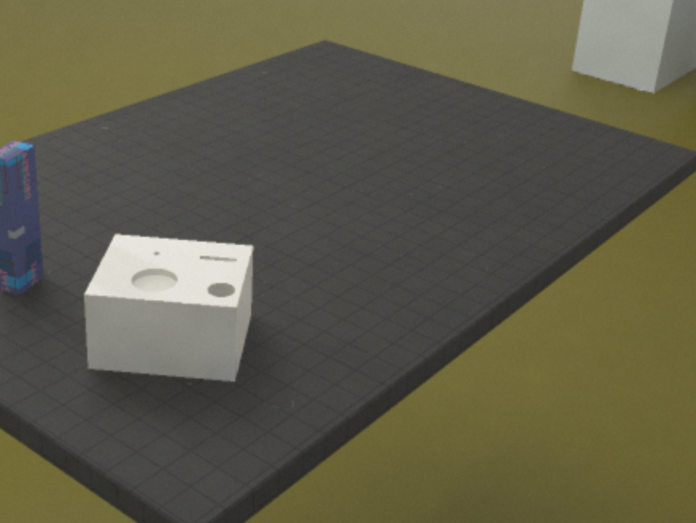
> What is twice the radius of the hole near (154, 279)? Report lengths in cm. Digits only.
4
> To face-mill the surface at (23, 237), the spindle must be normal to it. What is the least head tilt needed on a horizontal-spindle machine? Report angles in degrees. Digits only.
0
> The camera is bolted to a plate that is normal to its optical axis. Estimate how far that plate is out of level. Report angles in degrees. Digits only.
61
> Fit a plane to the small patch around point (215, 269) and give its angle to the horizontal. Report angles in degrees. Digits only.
2
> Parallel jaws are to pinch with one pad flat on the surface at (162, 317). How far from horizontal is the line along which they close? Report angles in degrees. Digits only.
0
